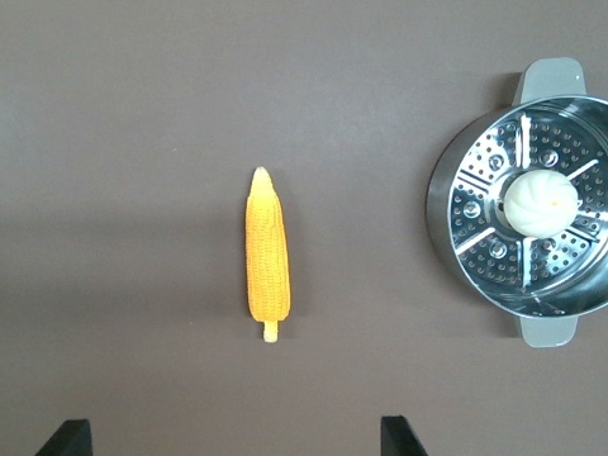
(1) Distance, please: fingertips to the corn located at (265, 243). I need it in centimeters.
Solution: 40.3cm.
